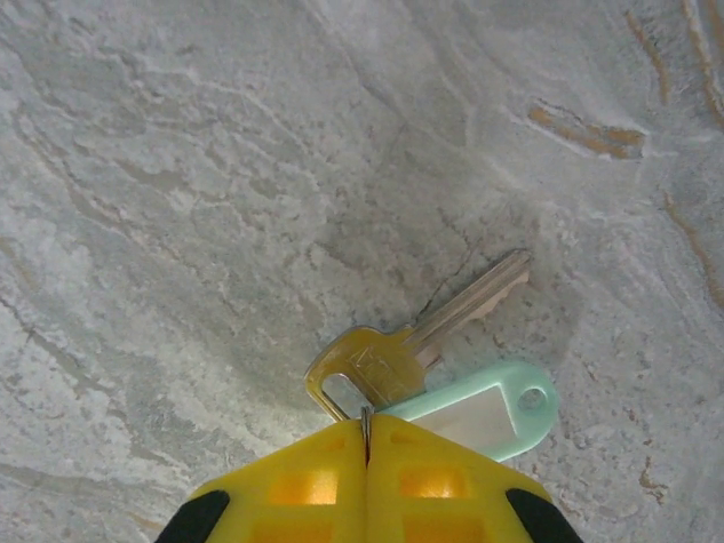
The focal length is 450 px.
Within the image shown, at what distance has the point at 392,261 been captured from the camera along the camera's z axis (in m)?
0.091

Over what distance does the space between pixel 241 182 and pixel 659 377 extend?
0.102 m

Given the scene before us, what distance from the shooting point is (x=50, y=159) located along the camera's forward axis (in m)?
0.082

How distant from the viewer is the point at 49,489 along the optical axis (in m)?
0.105

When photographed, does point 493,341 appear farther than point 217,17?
Yes

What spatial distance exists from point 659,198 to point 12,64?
0.405 ft

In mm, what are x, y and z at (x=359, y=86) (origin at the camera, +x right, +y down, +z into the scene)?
(0, -34, 81)

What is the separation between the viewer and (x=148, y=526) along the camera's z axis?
11.0cm

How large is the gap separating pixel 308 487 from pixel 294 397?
2.9 centimetres

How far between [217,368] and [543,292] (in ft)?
0.236

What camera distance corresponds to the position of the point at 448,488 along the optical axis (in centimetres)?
7.3

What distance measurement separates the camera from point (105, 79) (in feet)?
0.258

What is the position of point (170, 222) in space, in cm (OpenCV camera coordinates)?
(-3.7, -1.0, 8.7)

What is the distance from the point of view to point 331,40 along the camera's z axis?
0.078 meters

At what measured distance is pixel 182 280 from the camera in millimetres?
91
